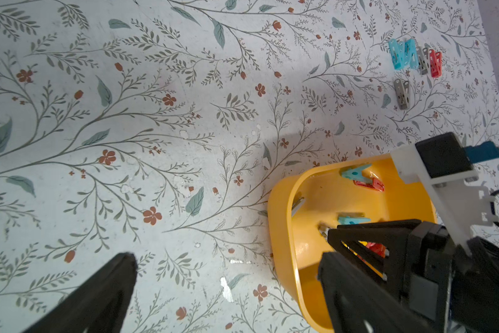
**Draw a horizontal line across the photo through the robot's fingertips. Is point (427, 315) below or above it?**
In the photo, point (427, 315) is below the robot's fingertips.

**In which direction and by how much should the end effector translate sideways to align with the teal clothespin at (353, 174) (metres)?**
Compared with the fingertips, the teal clothespin at (353, 174) sits off to the side by 0.18 metres to the right.

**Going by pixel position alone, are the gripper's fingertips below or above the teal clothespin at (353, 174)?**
In the photo, the gripper's fingertips are below the teal clothespin at (353, 174).

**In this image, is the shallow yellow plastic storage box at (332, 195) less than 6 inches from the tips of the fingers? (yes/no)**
no

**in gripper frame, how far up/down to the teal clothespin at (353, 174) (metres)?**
The TCP, moving up or down in the gripper's own frame to center on the teal clothespin at (353, 174), needs to go 0.09 metres down.

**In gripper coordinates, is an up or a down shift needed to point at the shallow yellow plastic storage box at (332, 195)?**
To aim directly at the shallow yellow plastic storage box at (332, 195), the end effector must shift, in its own frame, down.

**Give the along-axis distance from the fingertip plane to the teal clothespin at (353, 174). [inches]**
The remaining forward travel before the fingers are even with the teal clothespin at (353, 174) is 8 inches.

